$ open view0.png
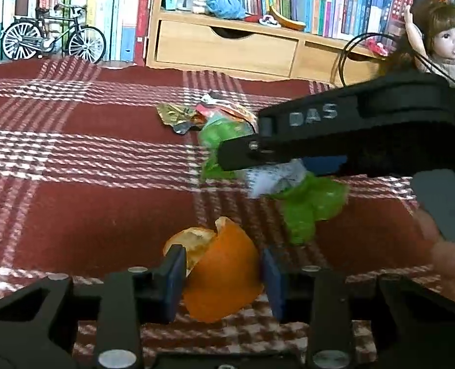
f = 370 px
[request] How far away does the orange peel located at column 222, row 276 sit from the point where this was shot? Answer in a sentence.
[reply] Relative to the camera, the orange peel located at column 222, row 276 sits at a depth of 5 inches.
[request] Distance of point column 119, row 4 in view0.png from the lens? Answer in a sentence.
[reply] From the lens, point column 119, row 4 in view0.png is about 20 inches away.
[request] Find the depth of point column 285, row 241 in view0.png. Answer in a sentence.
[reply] From the lens, point column 285, row 241 in view0.png is about 10 inches away.
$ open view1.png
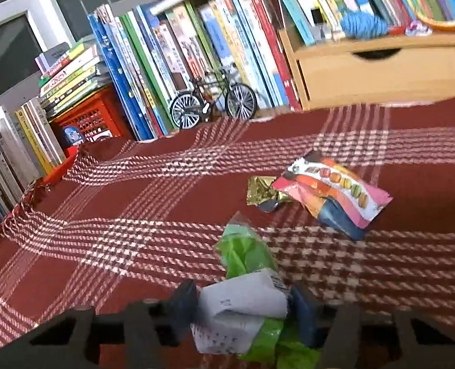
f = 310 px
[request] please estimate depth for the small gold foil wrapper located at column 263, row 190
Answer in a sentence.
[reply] The depth at the small gold foil wrapper located at column 263, row 190 is 11 inches.
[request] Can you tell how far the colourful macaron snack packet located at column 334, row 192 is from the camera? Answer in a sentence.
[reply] In this image, the depth of the colourful macaron snack packet located at column 334, row 192 is roughly 9 inches.
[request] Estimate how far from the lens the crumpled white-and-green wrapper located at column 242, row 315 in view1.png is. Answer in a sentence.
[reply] The crumpled white-and-green wrapper located at column 242, row 315 in view1.png has a depth from the camera of 5 inches.
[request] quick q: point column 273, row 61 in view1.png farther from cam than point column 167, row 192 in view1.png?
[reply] Yes
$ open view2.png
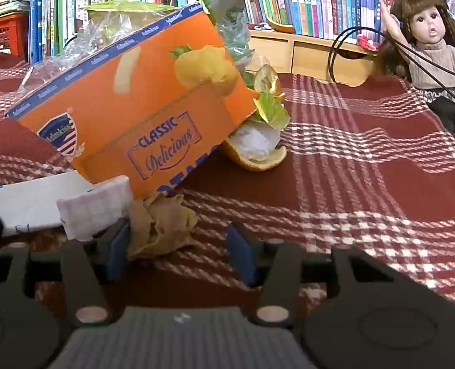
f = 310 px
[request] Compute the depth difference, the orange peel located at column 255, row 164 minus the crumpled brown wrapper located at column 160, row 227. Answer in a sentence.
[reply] From the camera, the orange peel located at column 255, row 164 is more distant than the crumpled brown wrapper located at column 160, row 227 by 3 inches.
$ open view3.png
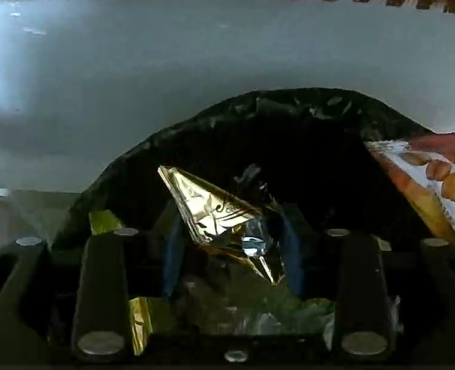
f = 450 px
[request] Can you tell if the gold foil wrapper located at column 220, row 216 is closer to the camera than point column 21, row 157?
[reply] Yes
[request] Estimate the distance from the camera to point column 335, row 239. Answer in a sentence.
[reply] Measured from the camera, point column 335, row 239 is 4 inches away.
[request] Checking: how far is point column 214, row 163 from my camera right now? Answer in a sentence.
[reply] Point column 214, row 163 has a depth from the camera of 11 inches.
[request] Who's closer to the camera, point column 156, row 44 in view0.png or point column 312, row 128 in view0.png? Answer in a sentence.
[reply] For point column 156, row 44 in view0.png versus point column 312, row 128 in view0.png, closer to the camera is point column 312, row 128 in view0.png.
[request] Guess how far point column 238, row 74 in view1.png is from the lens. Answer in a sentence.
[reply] The estimated depth of point column 238, row 74 in view1.png from the camera is 20 inches.
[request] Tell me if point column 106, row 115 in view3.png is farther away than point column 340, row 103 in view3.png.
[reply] Yes
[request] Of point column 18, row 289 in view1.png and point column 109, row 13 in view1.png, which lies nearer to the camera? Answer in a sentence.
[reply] Depth-wise, of point column 18, row 289 in view1.png and point column 109, row 13 in view1.png, the nearer is point column 18, row 289 in view1.png.
